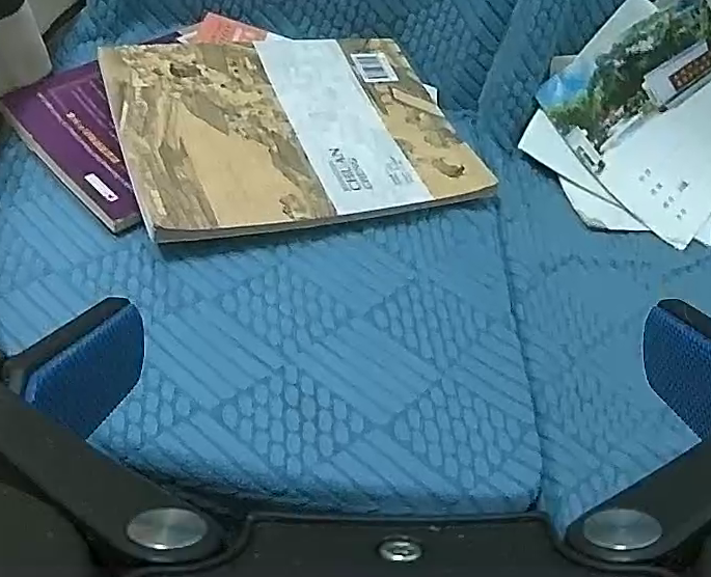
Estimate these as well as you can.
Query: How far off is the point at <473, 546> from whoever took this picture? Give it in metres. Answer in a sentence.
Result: I'd say 0.067 m.
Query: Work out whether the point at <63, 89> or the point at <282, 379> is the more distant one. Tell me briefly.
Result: The point at <63, 89>, I'd say.
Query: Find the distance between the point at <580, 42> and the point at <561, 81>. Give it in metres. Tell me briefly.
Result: Close to 0.039 m.
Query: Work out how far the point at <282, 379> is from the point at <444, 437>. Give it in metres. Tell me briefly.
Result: Somewhere around 0.103 m.
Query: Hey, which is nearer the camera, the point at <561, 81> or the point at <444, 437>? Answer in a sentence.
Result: The point at <444, 437> is in front.
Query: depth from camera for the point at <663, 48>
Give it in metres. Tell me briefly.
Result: Looks like 0.639 m.
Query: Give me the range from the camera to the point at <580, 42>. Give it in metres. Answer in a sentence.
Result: That's 0.644 m.
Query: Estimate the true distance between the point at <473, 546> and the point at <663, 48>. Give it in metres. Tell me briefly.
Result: About 0.668 m apart.
